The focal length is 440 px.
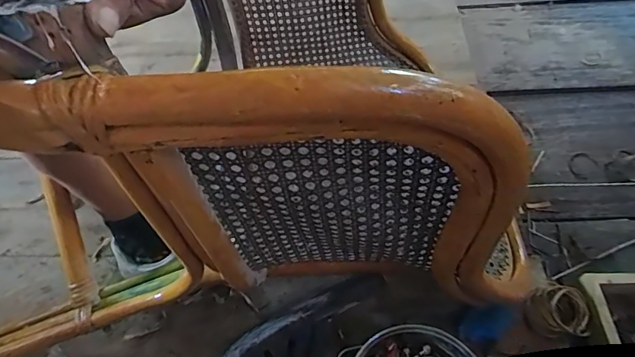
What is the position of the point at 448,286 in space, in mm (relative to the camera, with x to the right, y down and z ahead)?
(193, 160, 656)

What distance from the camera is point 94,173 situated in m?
0.51

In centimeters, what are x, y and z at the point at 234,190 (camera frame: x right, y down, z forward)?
(-6.8, 1.0, 36.4)

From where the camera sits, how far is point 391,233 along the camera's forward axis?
1.428 feet

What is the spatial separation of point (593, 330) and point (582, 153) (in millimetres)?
395

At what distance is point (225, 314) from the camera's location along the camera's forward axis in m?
0.67

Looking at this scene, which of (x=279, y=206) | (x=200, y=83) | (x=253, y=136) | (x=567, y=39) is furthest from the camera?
(x=567, y=39)

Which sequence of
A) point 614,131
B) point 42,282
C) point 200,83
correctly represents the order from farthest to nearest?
point 614,131, point 42,282, point 200,83

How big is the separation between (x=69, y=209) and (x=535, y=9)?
1.13 m

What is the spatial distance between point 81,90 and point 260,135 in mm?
101

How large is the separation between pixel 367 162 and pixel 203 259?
23.0cm

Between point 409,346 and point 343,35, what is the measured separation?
53.8cm

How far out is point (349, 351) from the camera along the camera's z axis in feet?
1.90

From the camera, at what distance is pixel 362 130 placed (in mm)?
278

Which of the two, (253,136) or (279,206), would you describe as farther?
(279,206)

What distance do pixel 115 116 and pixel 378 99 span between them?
0.486 feet

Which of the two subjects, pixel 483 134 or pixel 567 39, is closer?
pixel 483 134

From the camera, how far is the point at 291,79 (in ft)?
0.81

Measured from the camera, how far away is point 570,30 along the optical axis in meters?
1.08

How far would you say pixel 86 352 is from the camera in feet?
2.10

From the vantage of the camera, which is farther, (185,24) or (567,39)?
(567,39)

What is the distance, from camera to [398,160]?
34.6cm

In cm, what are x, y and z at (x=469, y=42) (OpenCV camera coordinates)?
(36.4, -32.6, 106.3)
